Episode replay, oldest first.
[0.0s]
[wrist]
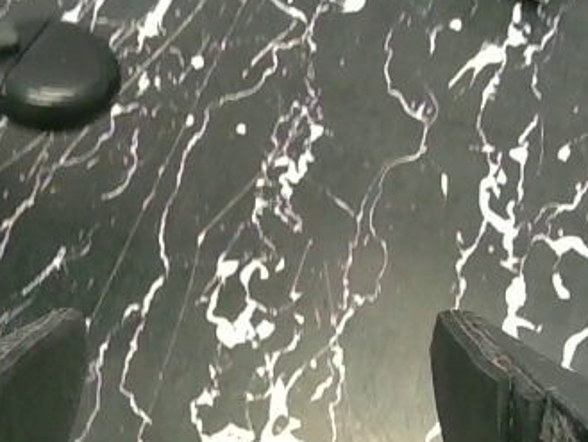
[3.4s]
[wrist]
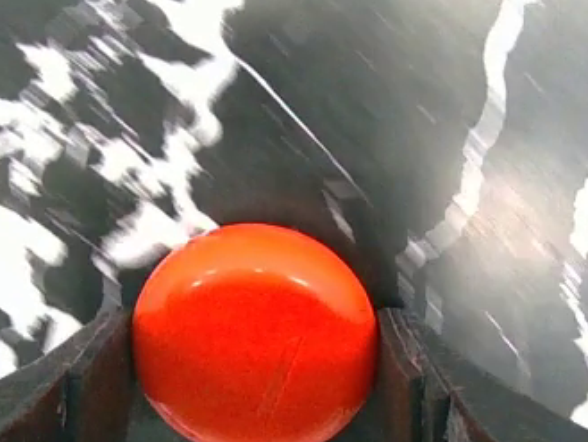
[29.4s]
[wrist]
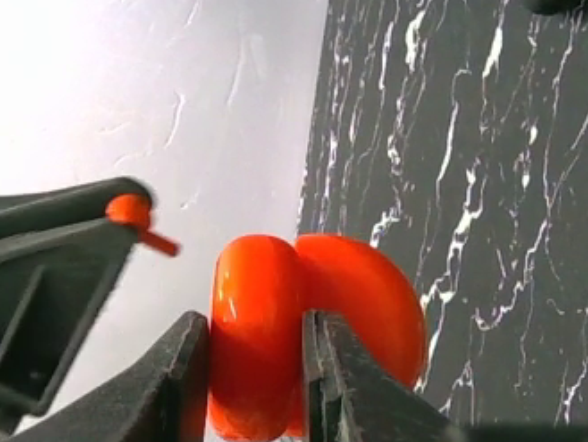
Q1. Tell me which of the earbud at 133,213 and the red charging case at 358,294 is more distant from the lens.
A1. earbud

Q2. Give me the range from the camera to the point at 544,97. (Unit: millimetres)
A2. 336

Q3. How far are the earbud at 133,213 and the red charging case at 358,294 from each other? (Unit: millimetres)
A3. 103

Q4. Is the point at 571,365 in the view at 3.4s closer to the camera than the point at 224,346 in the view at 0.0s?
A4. yes

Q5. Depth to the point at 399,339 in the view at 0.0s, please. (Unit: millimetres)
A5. 298

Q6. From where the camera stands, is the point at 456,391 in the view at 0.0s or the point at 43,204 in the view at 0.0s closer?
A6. point at 456,391 in the view at 0.0s

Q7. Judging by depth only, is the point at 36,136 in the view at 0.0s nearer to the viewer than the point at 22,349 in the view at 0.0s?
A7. no

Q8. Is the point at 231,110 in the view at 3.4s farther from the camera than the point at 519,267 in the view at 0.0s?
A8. no

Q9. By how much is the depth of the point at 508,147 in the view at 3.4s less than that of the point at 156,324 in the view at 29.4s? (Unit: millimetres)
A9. 672

